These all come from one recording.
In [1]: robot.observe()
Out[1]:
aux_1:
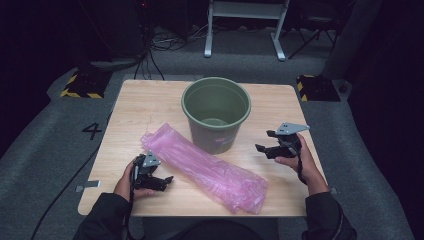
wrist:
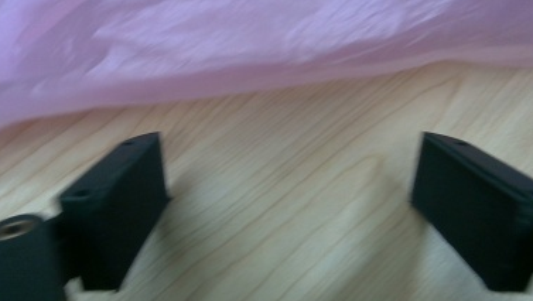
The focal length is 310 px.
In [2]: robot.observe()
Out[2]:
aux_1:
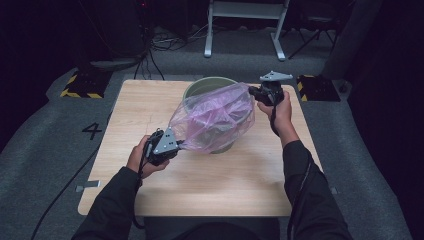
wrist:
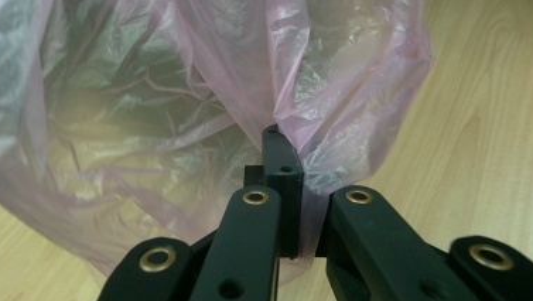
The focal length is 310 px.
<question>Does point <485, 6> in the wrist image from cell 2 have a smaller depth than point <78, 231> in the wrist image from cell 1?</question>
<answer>no</answer>
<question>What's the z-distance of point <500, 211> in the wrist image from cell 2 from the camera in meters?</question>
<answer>0.191</answer>
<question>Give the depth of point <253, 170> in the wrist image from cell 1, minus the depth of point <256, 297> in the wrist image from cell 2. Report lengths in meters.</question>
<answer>0.059</answer>
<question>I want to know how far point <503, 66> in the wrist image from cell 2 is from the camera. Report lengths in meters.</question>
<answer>0.249</answer>
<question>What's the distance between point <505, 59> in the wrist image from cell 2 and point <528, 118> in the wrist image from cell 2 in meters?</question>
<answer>0.063</answer>
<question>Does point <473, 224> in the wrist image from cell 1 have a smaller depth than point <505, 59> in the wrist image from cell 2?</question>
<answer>yes</answer>
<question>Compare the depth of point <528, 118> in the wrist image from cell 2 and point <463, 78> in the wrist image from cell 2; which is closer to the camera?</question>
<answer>point <528, 118> in the wrist image from cell 2</answer>
